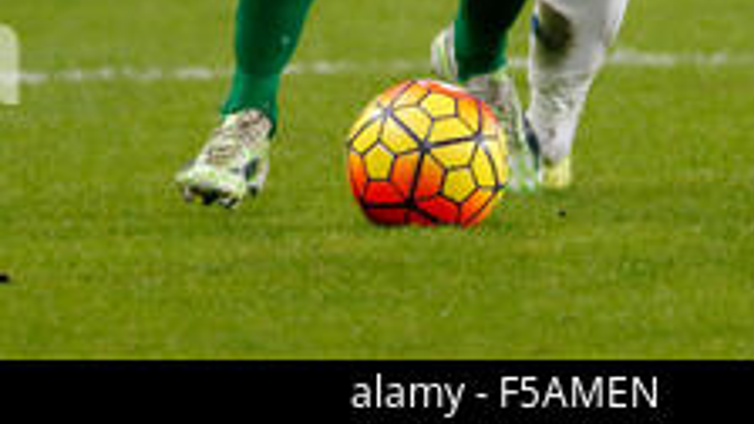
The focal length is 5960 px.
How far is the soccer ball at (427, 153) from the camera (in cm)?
1077.3
